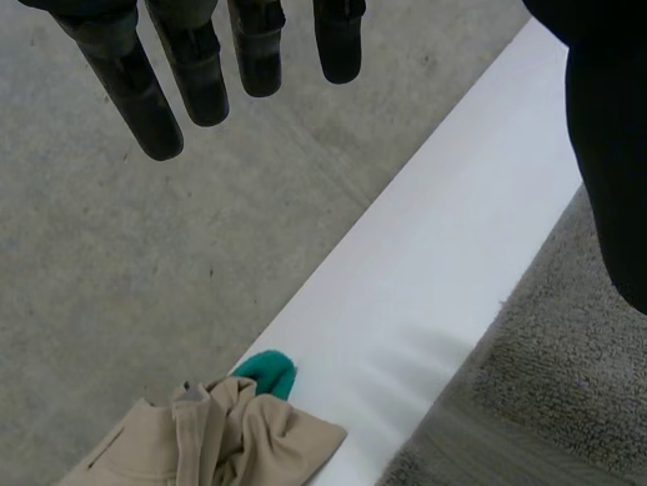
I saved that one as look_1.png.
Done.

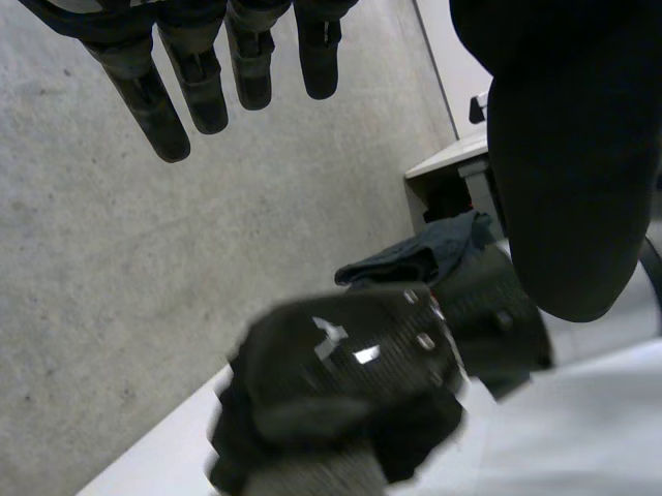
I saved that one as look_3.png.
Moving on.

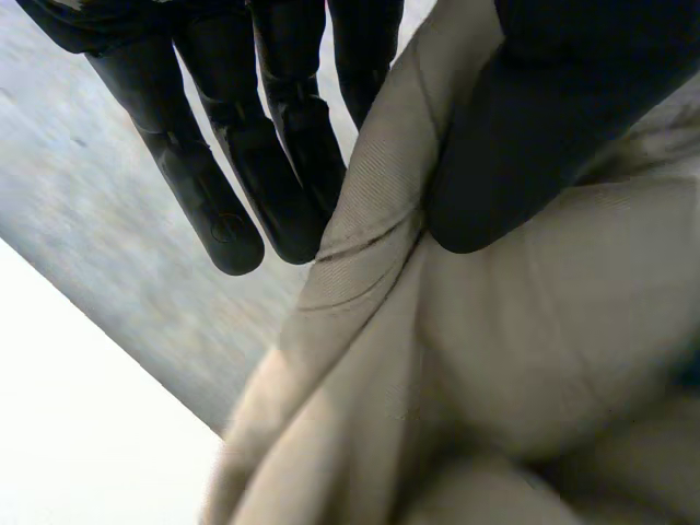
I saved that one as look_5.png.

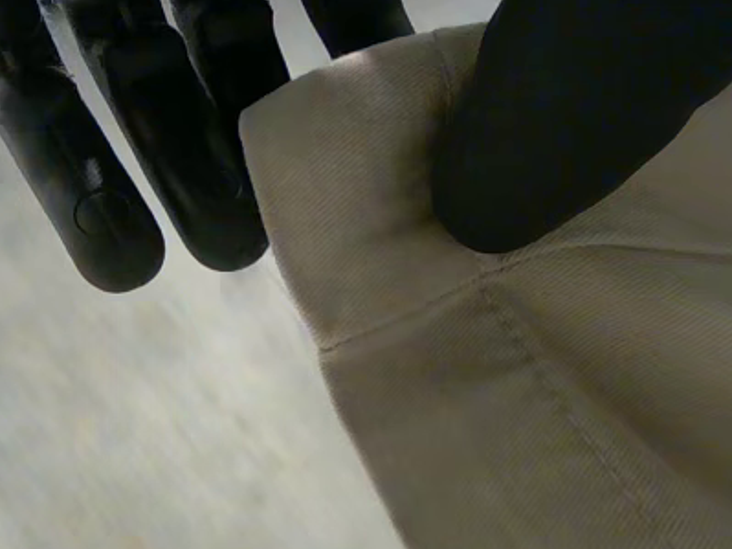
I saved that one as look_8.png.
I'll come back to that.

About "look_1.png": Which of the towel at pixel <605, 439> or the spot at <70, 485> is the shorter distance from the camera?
towel at pixel <605, 439>

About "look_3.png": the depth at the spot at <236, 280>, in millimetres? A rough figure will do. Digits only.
886

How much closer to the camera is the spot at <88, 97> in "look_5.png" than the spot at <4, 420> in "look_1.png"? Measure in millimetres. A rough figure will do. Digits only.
114

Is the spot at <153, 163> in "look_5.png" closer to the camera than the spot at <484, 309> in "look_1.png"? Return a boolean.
false

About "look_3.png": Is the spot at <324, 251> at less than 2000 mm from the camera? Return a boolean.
true

